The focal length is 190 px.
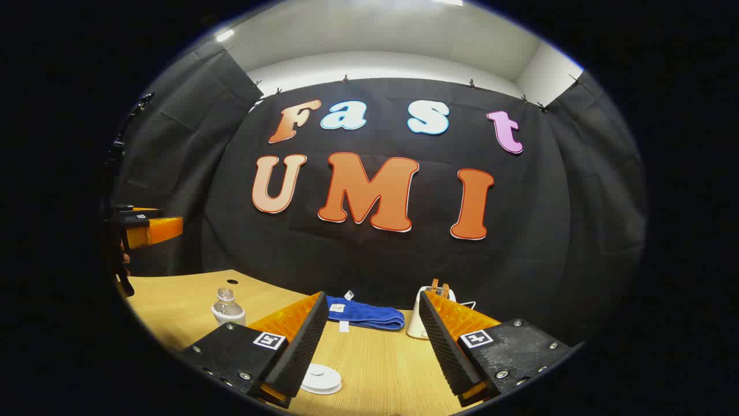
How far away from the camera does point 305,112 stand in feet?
2.79

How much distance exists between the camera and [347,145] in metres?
0.75

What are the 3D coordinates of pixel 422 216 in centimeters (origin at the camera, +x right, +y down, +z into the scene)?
(18.5, 1.6, 64.7)

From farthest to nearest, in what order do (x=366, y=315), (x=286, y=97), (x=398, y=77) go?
(x=286, y=97) → (x=398, y=77) → (x=366, y=315)

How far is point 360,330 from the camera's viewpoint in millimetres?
476

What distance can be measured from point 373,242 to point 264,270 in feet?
1.72

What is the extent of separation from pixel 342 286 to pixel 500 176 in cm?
81.2

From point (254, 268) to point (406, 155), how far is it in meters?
0.89

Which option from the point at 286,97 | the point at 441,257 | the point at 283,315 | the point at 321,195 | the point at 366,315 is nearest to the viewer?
the point at 283,315

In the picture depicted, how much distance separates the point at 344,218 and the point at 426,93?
84.5 cm

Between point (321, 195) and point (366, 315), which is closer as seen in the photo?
point (366, 315)

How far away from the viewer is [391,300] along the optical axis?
646mm

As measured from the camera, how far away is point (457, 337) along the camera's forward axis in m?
0.07

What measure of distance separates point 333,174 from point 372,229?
297mm

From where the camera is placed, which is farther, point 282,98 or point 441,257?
point 282,98

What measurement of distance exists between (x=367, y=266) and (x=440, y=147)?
24.07 inches

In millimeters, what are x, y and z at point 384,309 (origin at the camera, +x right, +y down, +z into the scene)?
(52, 416, 611)

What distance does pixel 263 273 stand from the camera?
2.308ft

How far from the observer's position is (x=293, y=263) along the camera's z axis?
69.6 centimetres

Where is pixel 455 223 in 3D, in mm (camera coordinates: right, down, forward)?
(305, 45, 620)

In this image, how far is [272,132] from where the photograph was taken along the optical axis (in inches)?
33.50

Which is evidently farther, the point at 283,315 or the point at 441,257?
the point at 441,257

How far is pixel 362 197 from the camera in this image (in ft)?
2.27
